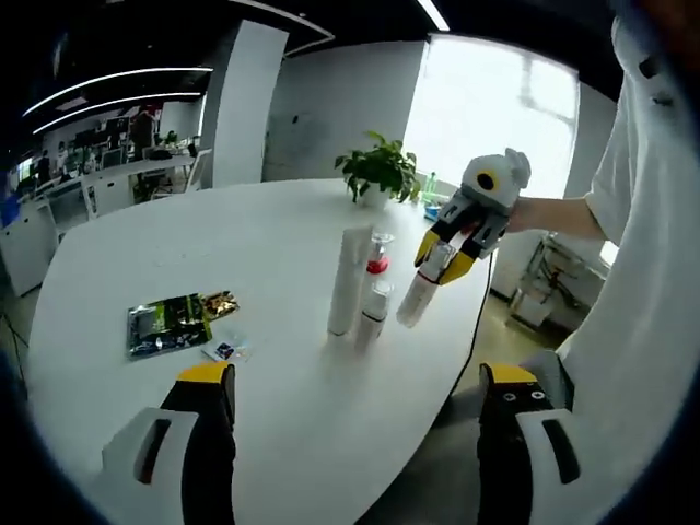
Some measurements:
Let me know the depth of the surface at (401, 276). about 55.8 centimeters
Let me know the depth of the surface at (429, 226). about 99.8 centimeters
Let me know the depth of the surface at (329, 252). about 59.6 centimeters
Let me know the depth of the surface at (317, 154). about 291.4 centimeters
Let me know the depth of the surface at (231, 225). about 62.2 centimeters
